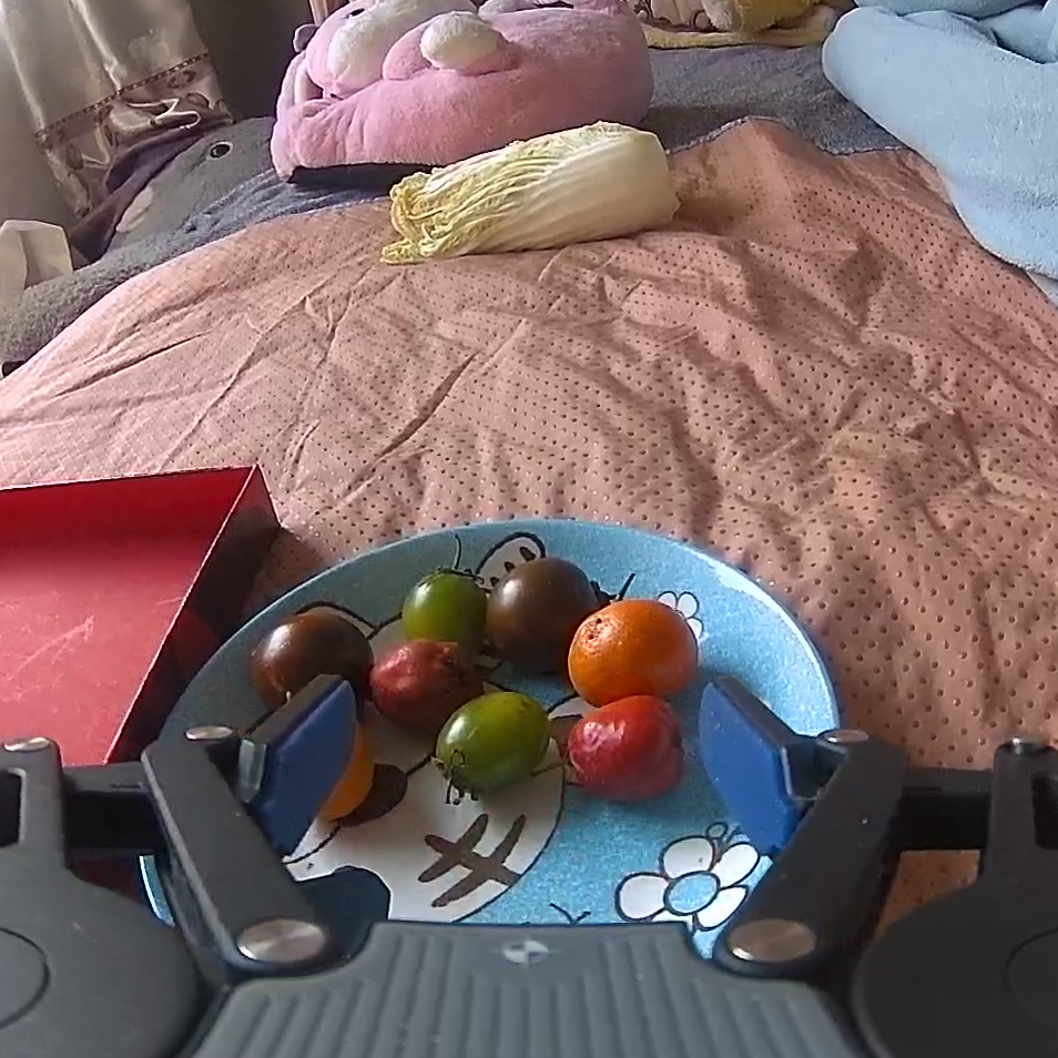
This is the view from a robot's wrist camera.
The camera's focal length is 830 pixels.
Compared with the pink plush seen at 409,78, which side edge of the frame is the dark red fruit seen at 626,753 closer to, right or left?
right

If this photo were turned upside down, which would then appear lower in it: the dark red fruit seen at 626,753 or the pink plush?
the pink plush

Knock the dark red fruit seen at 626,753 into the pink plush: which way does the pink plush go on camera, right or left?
left

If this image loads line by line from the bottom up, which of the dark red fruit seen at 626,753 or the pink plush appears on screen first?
the dark red fruit

